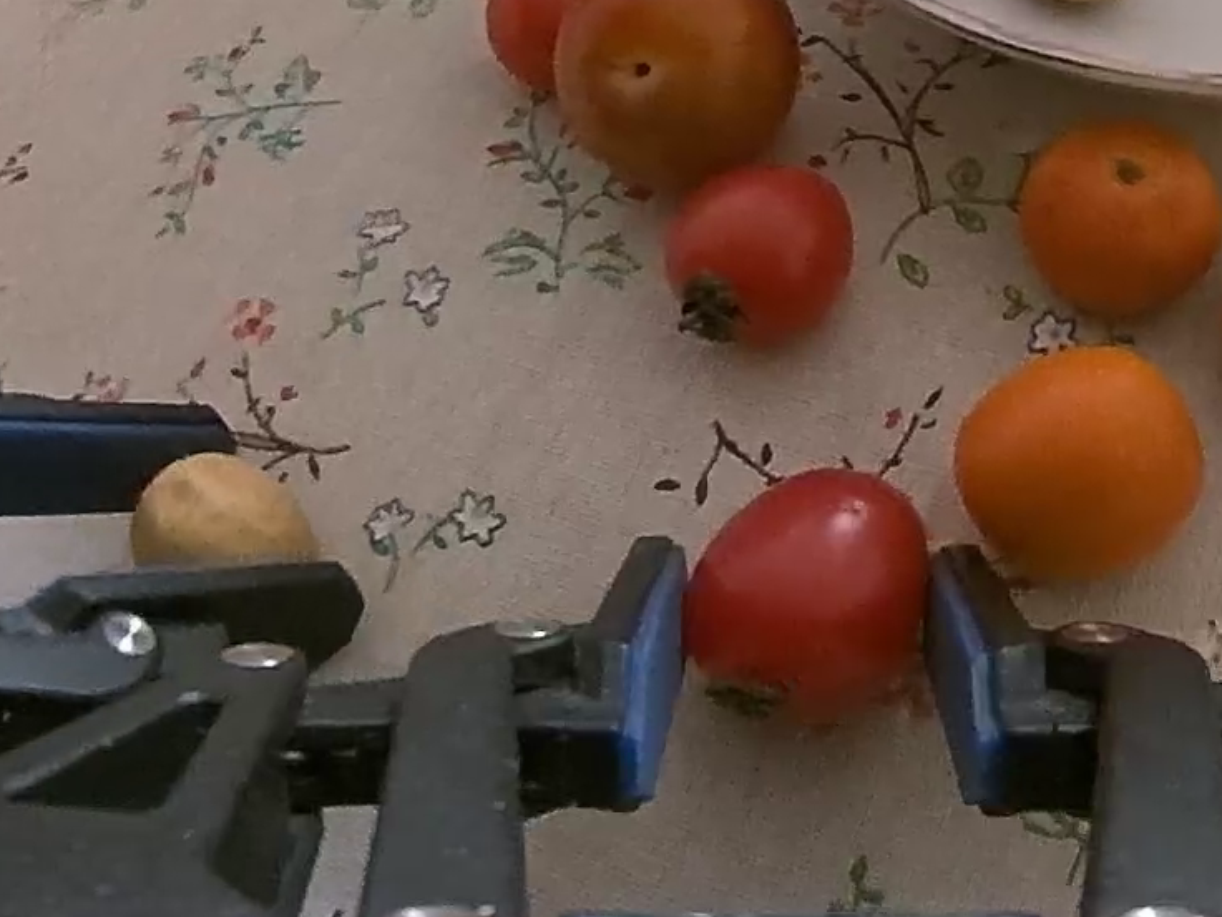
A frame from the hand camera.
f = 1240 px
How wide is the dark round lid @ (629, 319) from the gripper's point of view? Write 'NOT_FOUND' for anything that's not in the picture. NOT_FOUND
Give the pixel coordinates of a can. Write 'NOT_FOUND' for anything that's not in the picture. NOT_FOUND
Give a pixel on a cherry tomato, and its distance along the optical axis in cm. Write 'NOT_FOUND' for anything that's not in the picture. (806, 588), 13.3 cm
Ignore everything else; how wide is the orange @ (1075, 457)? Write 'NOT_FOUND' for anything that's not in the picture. about 3.3 cm
